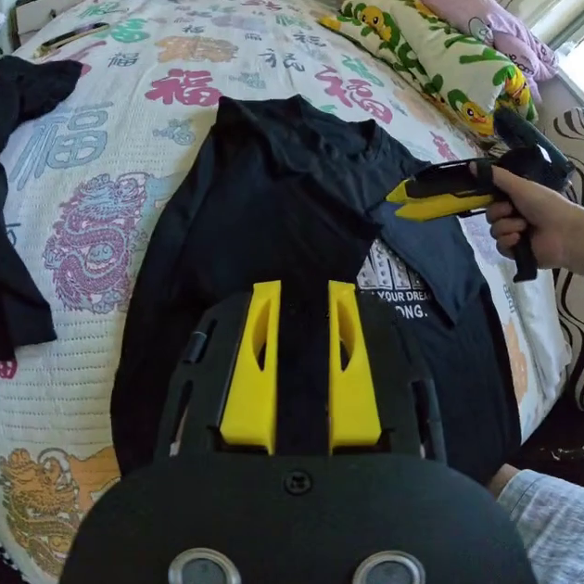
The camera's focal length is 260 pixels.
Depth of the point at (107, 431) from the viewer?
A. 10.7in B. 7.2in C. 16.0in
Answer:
B.
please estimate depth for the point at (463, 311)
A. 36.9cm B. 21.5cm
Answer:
A.
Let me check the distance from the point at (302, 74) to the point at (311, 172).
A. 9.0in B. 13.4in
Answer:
B.
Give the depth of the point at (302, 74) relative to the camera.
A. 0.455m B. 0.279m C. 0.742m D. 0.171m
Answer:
A.
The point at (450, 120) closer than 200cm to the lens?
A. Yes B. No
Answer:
A.
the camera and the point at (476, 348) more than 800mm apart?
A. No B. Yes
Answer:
A.
